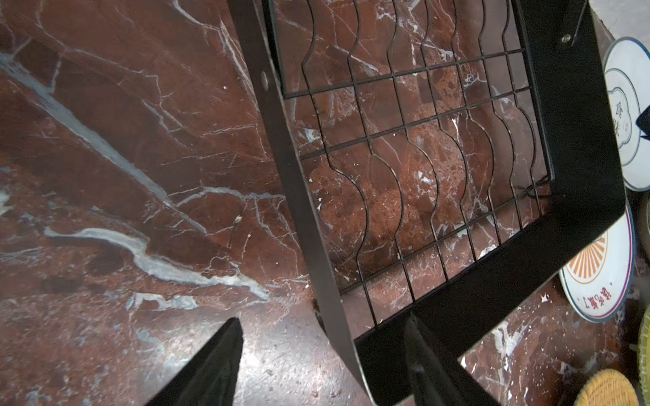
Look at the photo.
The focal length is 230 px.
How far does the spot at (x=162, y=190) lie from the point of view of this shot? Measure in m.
0.141 meters

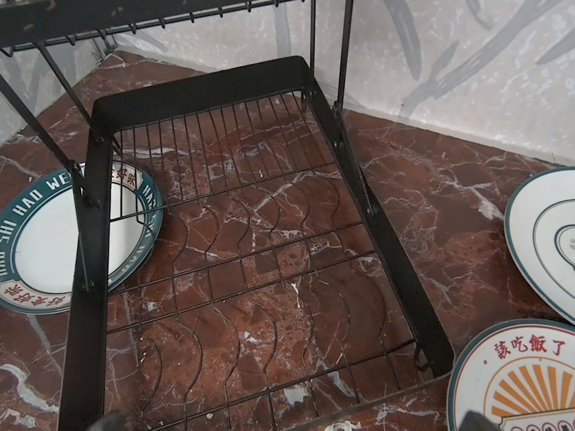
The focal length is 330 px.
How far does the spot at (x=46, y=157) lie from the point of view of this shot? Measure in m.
0.495 meters

